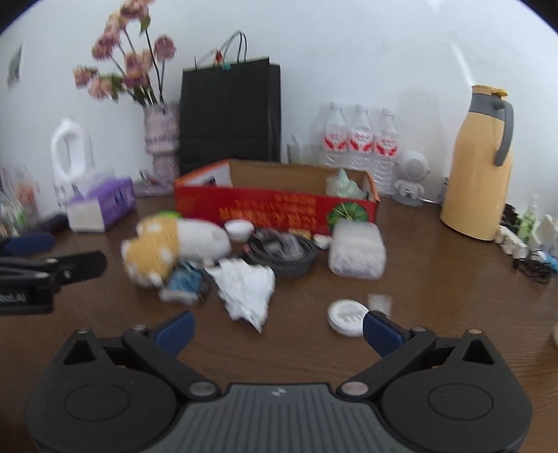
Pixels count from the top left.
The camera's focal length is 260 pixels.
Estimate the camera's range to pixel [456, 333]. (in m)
About 0.211 m.
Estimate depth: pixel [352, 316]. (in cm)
Maybe 22.8 cm.
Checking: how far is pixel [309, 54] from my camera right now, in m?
Somewhere near 0.517 m.
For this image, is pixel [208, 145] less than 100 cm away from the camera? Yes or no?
yes
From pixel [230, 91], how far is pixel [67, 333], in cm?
~57.4 cm
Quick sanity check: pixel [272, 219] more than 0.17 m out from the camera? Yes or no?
yes
